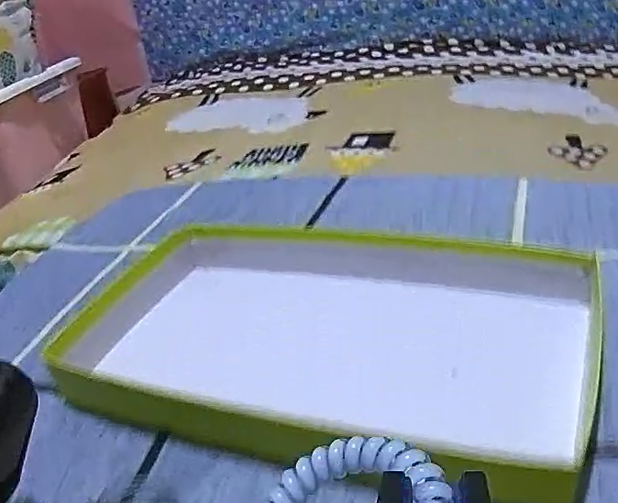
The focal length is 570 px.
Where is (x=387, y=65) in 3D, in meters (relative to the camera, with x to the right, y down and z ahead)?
(0.164, -0.432, 1.249)

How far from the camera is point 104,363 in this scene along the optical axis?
1.078ft

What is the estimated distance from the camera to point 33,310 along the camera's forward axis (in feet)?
1.347

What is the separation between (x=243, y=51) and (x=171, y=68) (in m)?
0.231

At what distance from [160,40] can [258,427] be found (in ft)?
5.115

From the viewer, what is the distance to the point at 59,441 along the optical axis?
0.900ft

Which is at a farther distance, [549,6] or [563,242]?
[549,6]

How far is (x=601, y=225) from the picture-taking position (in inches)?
14.29

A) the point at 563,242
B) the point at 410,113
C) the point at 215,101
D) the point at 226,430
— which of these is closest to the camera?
the point at 226,430

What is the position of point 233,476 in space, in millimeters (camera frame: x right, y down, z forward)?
(-36, 96, 233)

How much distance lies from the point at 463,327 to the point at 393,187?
0.200 m

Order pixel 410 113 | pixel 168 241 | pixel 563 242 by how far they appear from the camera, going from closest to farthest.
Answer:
pixel 563 242 < pixel 168 241 < pixel 410 113

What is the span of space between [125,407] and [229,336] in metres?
0.080

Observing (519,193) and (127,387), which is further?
(519,193)

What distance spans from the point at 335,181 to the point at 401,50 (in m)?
0.959

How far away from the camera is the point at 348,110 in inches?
38.40

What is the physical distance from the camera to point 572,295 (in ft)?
0.951

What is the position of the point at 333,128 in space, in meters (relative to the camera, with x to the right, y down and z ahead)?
(0.034, -0.197, 0.897)

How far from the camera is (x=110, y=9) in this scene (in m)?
1.517

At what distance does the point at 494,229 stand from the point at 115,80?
152.8cm

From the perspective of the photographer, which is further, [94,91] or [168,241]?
[94,91]

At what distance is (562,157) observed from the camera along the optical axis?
67.4 centimetres

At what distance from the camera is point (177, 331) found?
0.342m
